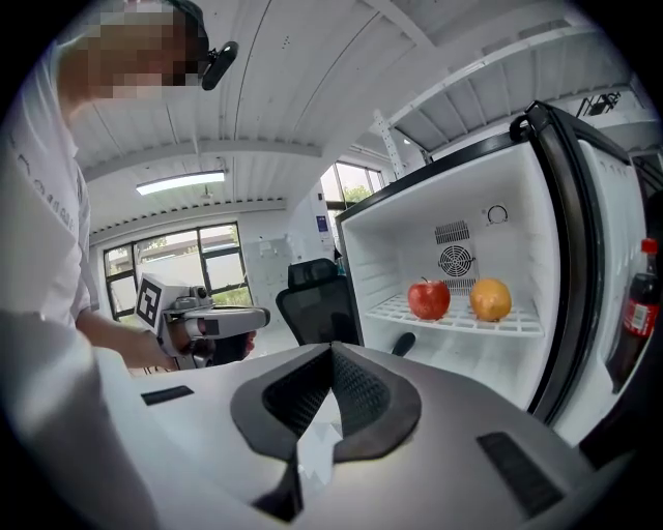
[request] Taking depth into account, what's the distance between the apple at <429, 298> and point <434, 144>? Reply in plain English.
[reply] 132.2 centimetres
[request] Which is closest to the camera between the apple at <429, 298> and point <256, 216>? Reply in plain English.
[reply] The apple at <429, 298>, I think.
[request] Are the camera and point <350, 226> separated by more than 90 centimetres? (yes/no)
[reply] No
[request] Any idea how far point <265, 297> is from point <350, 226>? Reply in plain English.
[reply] About 312.6 centimetres, straight-line.
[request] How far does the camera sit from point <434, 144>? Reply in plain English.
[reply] It's 88.7 centimetres away.
